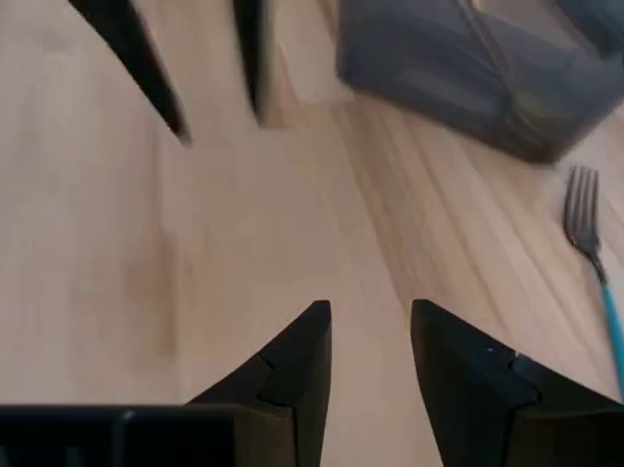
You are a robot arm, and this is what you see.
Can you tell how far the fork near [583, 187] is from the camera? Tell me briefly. Maybe 284 mm.
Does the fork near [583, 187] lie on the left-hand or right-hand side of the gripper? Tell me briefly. My answer: right.
